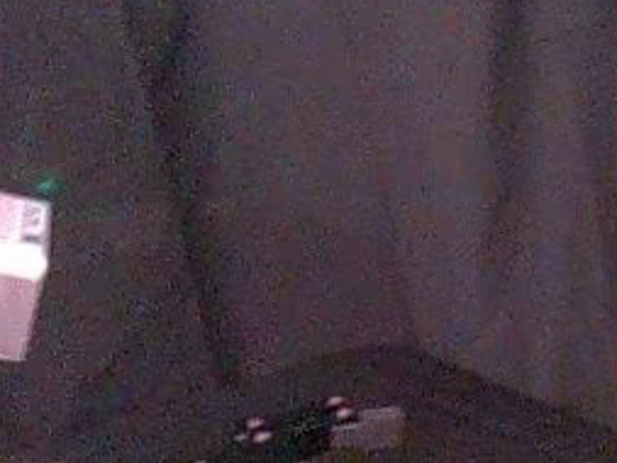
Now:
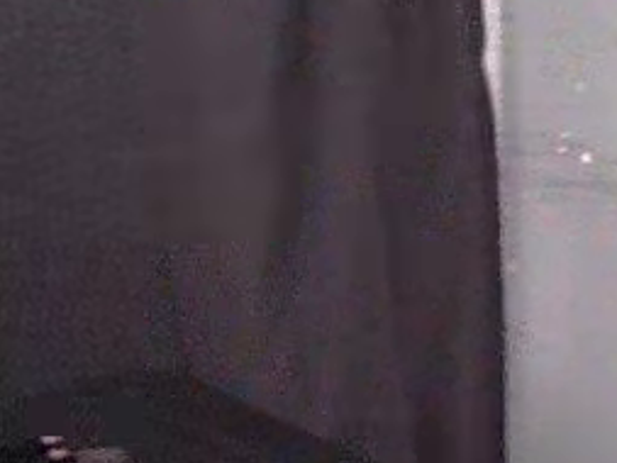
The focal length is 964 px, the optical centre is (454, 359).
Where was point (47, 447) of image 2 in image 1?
[335, 407]
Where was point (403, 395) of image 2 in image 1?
[616, 360]
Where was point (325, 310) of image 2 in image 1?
[539, 279]
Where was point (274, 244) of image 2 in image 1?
[489, 217]
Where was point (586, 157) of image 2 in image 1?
out of view
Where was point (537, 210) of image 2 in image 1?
out of view
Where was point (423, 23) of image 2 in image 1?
out of view
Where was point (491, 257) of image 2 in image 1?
out of view
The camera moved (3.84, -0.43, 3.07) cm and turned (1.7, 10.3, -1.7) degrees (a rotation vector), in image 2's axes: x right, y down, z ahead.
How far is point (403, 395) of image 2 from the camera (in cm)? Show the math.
Match in image 1: (616, 360)
Lens distortion: small
Corrected for the turn = (616, 360) rotated by (-1.7, -10.3, 1.7) degrees = (441, 391)
Parallax in x = 441 - 403 = 38 px
Pixels from centre = 441 - 454 = -13 px
Depth = (focal length × move right - pixels from centre × move ahead) / parallax = (964 × 3.84 - (-13) × 3.07) / 38 = (3701.76 - (-39.91)) / 38 = 3741.67 / 38 = 98.5 cm
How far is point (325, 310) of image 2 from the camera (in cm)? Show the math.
Match in image 1: (539, 279)
Lens distortion: small
Corrected for the turn = (539, 279) rotated by (-1.7, -10.3, 1.7) degrees = (367, 308)
Parallax in x = 367 - 325 = 42 px
Pixels from centre = 367 - 454 = -87 px
Depth = (focal length × move right - pixels from centre × move ahead) / parallax = (964 × 3.84 - (-87) × 3.07) / 42 = (3701.76 - (-267.09)) / 42 = 3968.85 / 42 = 94.5 cm
